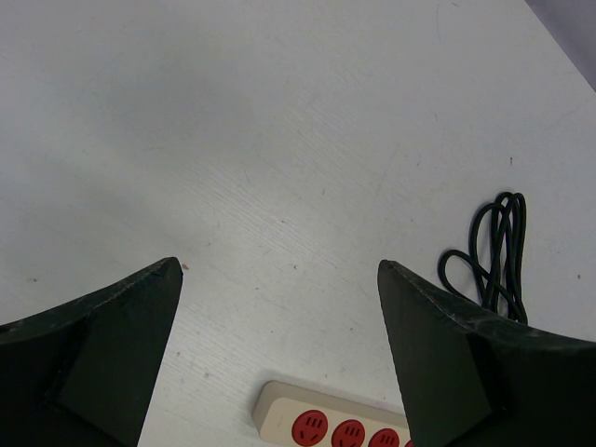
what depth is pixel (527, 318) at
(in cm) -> 47.7 centimetres
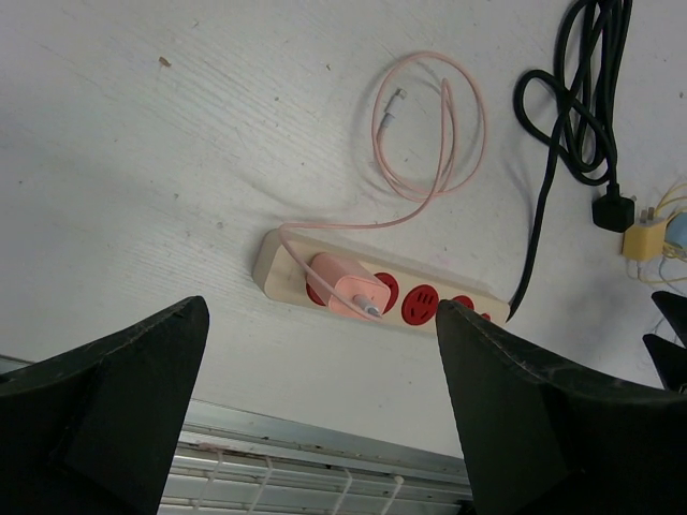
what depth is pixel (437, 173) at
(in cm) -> 35.6 centimetres
